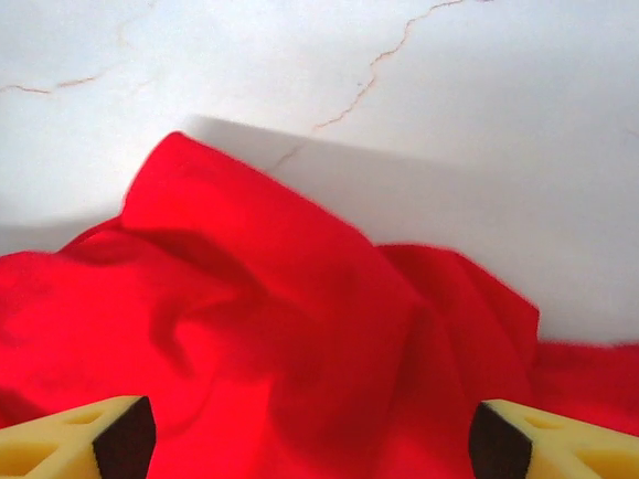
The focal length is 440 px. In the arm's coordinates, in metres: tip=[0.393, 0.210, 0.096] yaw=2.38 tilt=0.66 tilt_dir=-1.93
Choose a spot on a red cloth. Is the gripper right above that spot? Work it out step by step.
Red cloth: pixel (316, 364)
Going straight down, the gripper lands at: (334, 403)
Gap right in the image ≈ -0.006 m
Gap up in the image ≈ 0.009 m
Image right, in the arm's axes = (cos(yaw), sin(yaw)) = (cos(2.38), sin(2.38)) = (-0.724, 0.690)
Image up, in the arm's axes = (-sin(yaw), cos(yaw)) = (-0.690, -0.724)
Move = gap right × image right + gap up × image up = -0.006 × (-0.724, 0.690) + 0.009 × (-0.690, -0.724) = (-0.002, -0.011) m
Target = tip + move = (0.393, 0.210) + (-0.002, -0.011) = (0.391, 0.199) m
Distance to move = √((-0.002)² + (-0.011)²) = 0.011 m
Lined up (within 0.02 m)? 0.011 < 0.02, so yes
